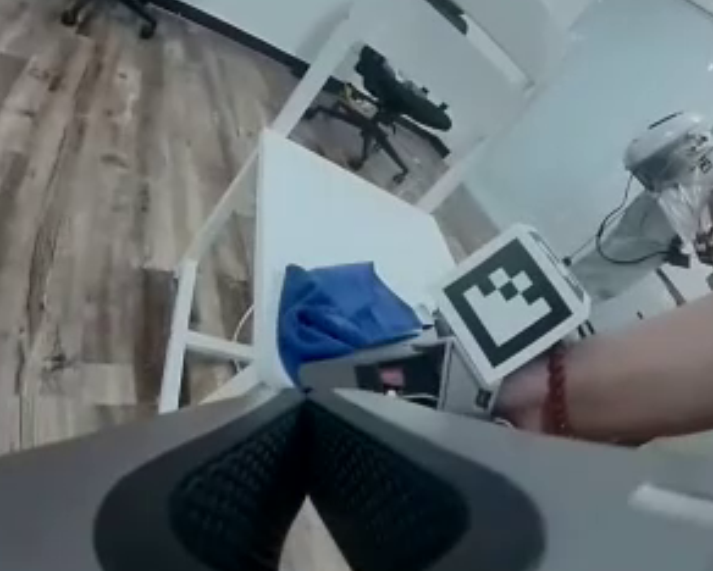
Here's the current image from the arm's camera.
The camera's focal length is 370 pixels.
> Checking: how far is the cloth at pixel x=340, y=316 from my camera right now?
~32.5 cm
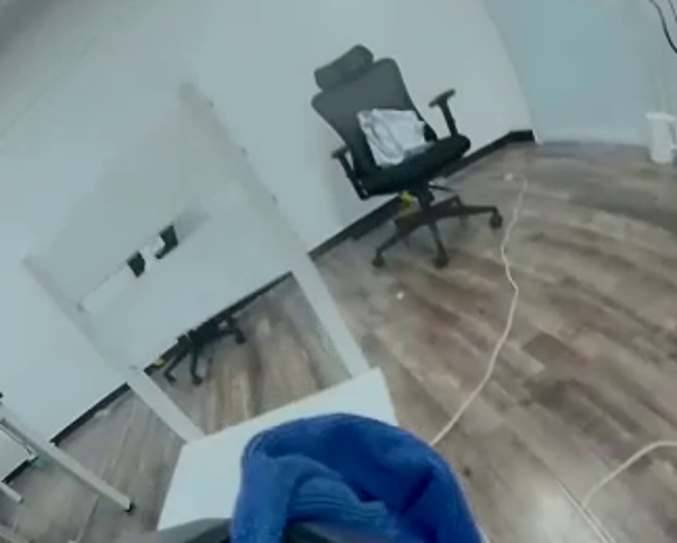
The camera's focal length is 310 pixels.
> Checking: how far is the surface at x=180, y=458 from my camera right now?
~44.4 cm
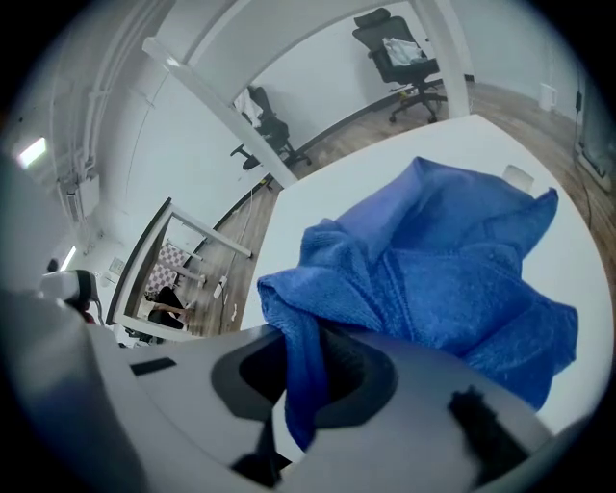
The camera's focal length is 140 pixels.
> Checking: how far is the surface at x=204, y=251 from my camera right now?
~248.8 cm
